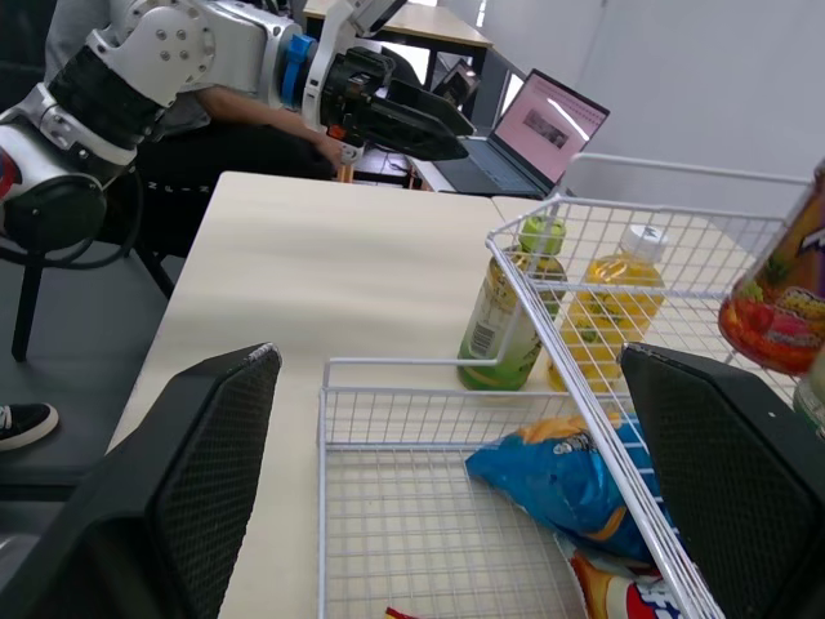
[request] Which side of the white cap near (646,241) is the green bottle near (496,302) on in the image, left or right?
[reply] left
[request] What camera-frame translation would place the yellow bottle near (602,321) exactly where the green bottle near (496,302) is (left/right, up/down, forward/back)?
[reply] left by 8.5 centimeters; up by 1.5 centimeters; back by 0.1 centimeters
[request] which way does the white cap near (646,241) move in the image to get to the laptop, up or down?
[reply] up
